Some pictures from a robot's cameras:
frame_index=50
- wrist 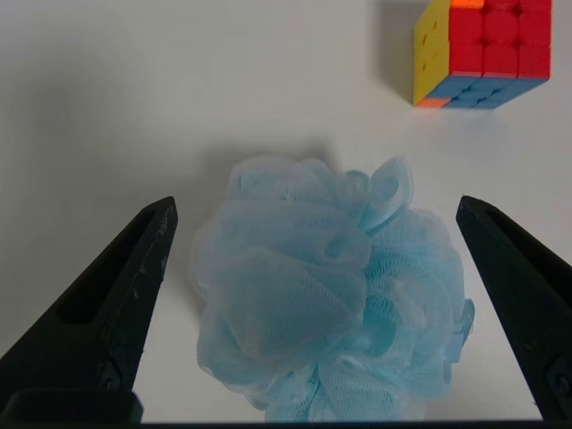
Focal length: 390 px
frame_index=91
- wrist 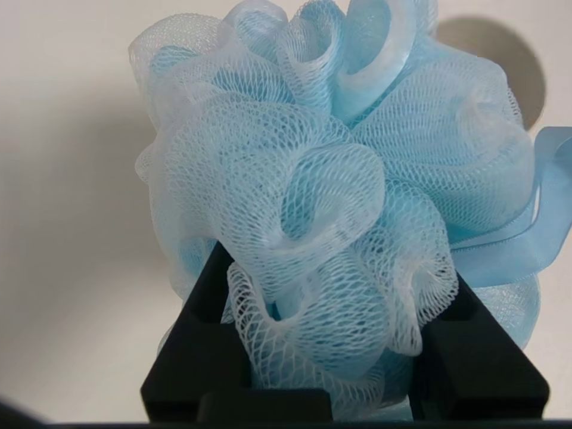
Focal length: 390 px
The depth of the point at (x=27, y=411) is 28 cm.
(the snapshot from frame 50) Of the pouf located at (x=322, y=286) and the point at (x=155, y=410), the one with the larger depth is the point at (x=155, y=410).
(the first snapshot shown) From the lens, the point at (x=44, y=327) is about 7 cm away.
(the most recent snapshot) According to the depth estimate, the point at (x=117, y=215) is 31 cm from the camera.
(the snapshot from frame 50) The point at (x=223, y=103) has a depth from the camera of 26 cm.
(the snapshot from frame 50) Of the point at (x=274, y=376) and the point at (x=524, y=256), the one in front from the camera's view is the point at (x=524, y=256).
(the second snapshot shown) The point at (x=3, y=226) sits 30 cm from the camera.
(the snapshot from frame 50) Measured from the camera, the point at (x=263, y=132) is 26 cm away.
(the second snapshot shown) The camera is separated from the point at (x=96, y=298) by 30 cm.
